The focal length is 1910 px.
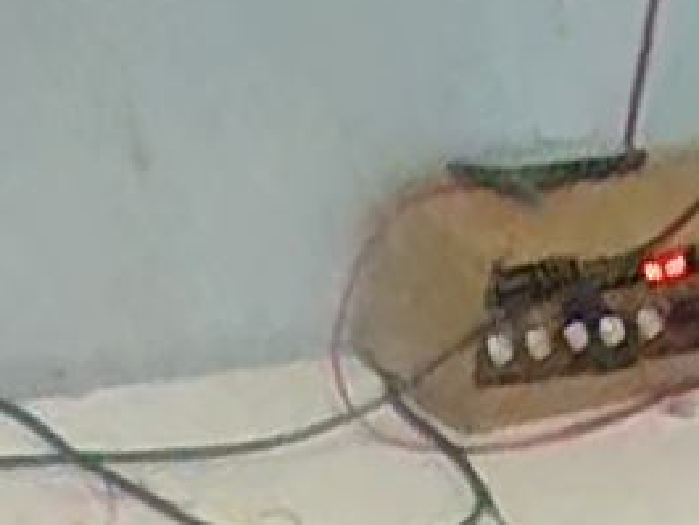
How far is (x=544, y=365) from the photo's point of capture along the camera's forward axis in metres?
0.75

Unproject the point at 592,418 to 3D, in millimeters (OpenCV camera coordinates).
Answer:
(96, 62, 758)

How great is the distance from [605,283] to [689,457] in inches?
2.97

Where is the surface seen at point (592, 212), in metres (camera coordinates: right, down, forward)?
(0.095, -0.020, 0.746)

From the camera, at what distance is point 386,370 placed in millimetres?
727

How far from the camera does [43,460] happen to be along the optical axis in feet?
2.24

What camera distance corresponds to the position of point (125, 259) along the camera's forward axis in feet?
2.51

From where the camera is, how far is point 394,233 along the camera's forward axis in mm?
739

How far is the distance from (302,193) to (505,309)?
10.7 centimetres

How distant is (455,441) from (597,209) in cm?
10.8

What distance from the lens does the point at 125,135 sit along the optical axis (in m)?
0.69

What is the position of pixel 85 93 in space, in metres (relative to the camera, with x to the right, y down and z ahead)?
(-0.088, -0.056, 0.638)

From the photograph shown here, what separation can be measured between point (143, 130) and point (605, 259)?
19.1 cm

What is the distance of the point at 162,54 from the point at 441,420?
0.18 m

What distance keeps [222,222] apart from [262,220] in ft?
0.06

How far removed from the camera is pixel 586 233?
0.74 m

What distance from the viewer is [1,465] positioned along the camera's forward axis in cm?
68.0

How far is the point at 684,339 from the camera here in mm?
789
